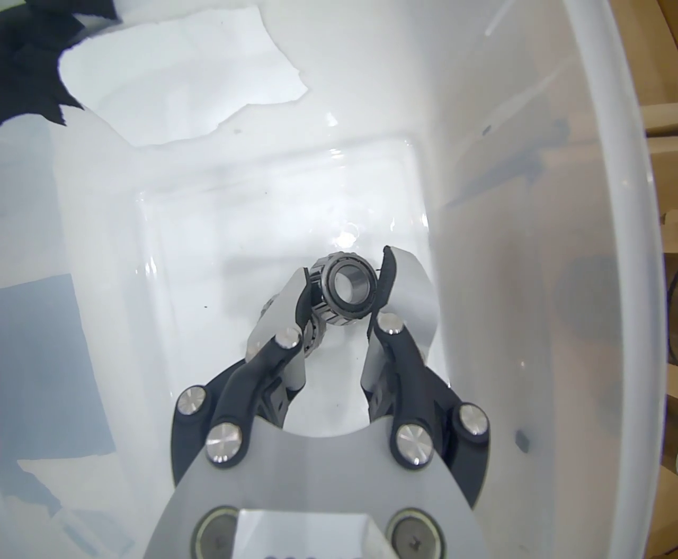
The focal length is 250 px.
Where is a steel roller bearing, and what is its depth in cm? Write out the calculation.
Pixel: (335, 307)
Edges: (341, 252), (347, 324)
Size in pixels = √((347 − 341)² + (324 − 252)²) = 72 px
Physical size ≈ 3.4 cm
Distance from the camera = focal length × physical size / size in pixels = 250 × 3.4 / 72 = 11.8 cm
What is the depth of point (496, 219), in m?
0.09
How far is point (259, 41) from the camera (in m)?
0.07
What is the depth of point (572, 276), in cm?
6.6
